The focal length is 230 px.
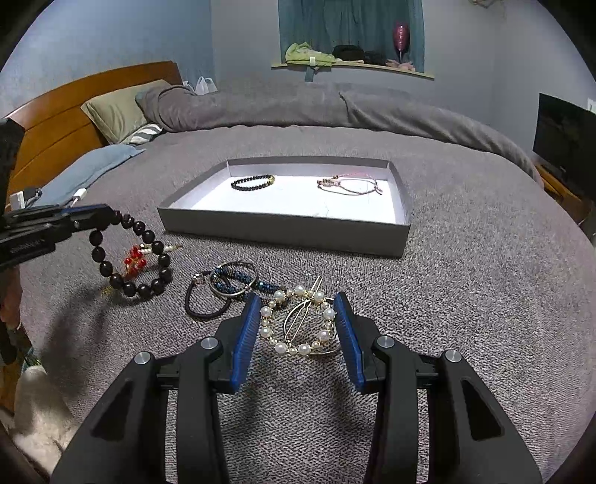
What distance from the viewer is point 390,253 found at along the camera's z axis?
7.84 inches

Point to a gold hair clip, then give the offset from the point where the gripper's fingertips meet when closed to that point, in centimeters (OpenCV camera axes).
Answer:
[298, 320], offset (0.1, 1.7, 2.6)

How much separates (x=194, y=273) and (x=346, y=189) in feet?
0.76

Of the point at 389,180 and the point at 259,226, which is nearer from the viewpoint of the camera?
the point at 259,226

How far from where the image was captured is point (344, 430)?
0.341 ft

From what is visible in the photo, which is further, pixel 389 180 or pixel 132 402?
pixel 389 180

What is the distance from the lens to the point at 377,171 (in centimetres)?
33.2

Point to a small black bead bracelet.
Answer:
(252, 182)

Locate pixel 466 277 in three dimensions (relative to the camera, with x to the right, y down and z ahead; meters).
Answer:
(0.162, 0.031, 0.171)

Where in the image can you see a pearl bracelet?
(280, 348)

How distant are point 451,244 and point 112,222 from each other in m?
0.34

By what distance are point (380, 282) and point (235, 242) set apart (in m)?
0.15

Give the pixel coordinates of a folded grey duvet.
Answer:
(298, 108)

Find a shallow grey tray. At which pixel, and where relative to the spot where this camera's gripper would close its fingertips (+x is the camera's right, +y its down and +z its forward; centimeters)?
[283,231], offset (-1.2, -4.8, 8.6)

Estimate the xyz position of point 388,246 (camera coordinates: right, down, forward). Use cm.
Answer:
(8.4, 0.2, 19.5)

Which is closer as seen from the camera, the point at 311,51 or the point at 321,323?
the point at 321,323

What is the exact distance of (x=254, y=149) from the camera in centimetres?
53.9

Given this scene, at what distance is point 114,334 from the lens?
0.15 meters

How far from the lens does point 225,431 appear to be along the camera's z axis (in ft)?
0.34

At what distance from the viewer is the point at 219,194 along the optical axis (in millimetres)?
350

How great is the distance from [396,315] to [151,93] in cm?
143.5

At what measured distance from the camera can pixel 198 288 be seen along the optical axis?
18.9 cm

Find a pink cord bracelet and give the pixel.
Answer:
[350, 185]
